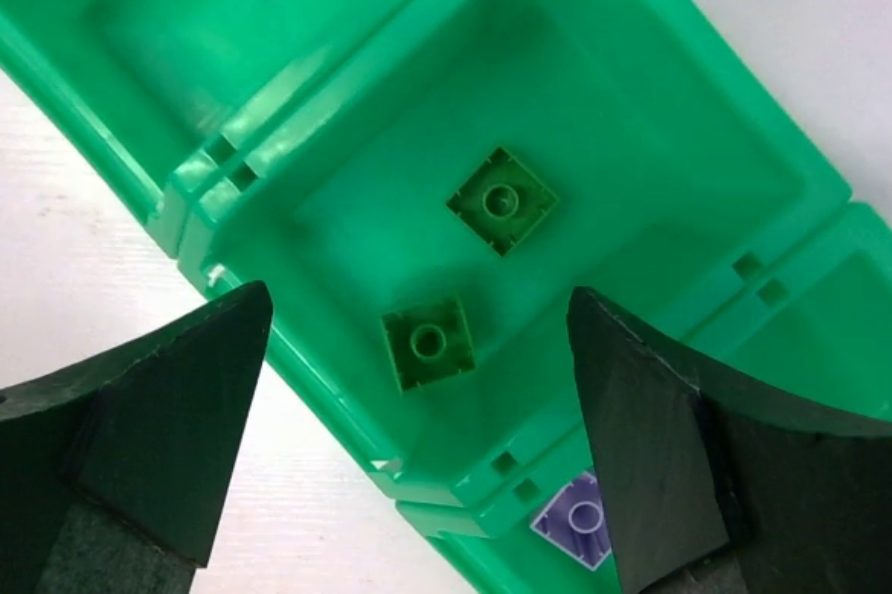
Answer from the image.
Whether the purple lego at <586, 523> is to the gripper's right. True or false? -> True.
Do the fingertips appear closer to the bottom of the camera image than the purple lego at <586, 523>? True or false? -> False.
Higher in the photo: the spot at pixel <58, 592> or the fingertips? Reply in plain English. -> The fingertips are higher in the photo.
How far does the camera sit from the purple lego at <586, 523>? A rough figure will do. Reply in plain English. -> Its depth is about 23 cm.
